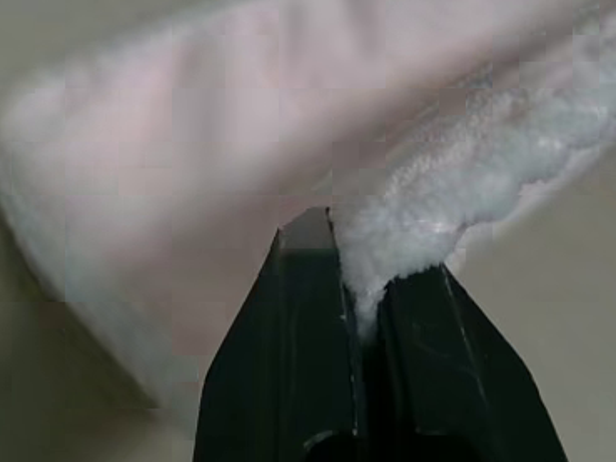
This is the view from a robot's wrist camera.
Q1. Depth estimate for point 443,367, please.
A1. Looks like 6.6 cm.

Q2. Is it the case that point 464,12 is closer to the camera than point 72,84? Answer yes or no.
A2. no

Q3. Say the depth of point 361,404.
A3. Somewhere near 6.3 cm.

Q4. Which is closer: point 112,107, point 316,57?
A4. Looks like point 112,107.

